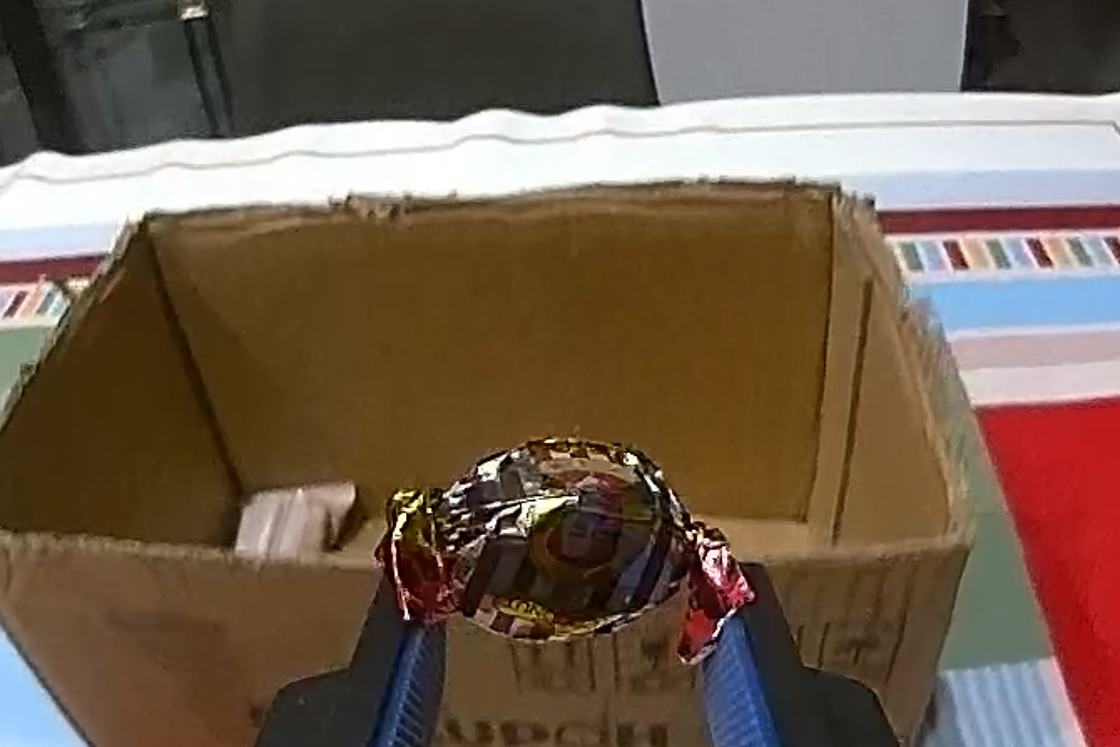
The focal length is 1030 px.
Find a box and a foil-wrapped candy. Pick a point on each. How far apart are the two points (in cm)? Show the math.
Box: pixel (738, 330), depth ≈ 33.2 cm
Foil-wrapped candy: pixel (552, 540), depth ≈ 11.0 cm
Difference across the image ≈ 5.9 cm
Depth difference = 33.2 - 11.0 = 22.2 cm
Straight-line distance = √(difference across the image² + depth difference²) = √(5.9² + 22.2²) = 23.0 cm
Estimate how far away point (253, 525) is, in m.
0.362
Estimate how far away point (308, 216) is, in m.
0.319
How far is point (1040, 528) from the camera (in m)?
0.370
